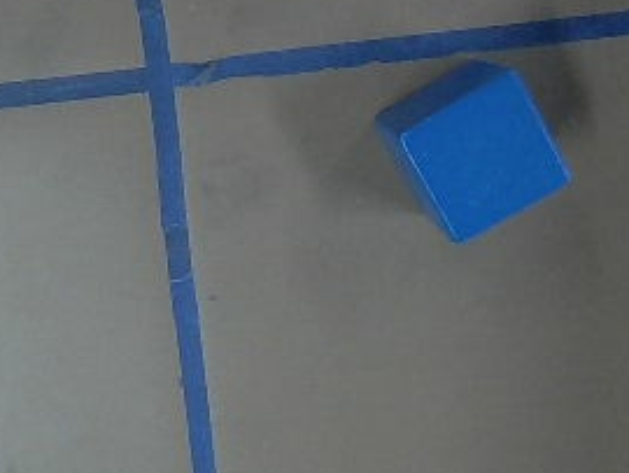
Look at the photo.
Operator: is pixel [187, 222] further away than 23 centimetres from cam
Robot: yes
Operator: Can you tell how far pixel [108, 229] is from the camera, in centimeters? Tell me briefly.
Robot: The depth is 44.1 centimetres.
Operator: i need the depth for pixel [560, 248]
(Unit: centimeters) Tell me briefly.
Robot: Estimated at 46.9 centimetres.
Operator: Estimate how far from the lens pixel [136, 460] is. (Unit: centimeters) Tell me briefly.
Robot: Close to 46.7 centimetres.
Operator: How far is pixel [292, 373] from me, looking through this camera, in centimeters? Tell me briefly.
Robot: That's 46.7 centimetres.
